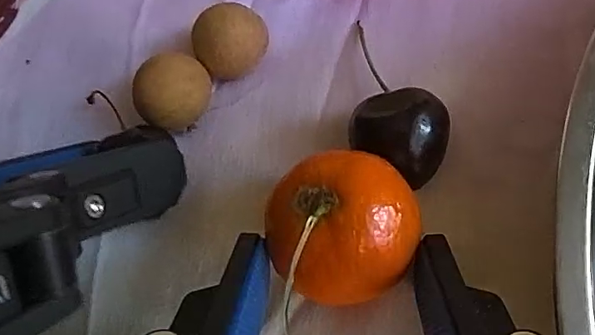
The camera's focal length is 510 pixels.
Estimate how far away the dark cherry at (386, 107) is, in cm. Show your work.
Physical size ≈ 2.2 cm
Opposite edges: (350, 146), (407, 87)
Apparent size = sqrt((407 - 350)^2 + (146 - 87)^2) = 82 px
Depth = focal length * physical size / apparent size = 510 * 2.2 / 82 = 13.7 cm
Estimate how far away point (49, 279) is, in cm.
6.0
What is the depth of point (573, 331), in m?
0.088
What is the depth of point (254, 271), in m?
0.102
